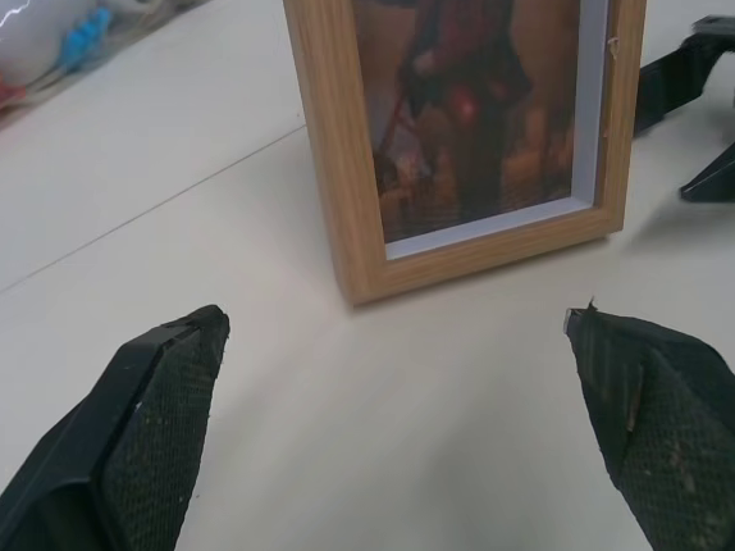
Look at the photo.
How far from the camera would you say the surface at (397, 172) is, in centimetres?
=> 18.4 cm.
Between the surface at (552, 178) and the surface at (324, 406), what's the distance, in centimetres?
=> 12.4 cm.
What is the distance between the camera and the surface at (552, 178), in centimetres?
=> 20.1 cm.
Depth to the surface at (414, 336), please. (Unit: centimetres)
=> 18.4 cm.
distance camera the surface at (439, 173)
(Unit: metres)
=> 0.189 m.
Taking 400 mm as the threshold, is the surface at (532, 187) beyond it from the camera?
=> No.
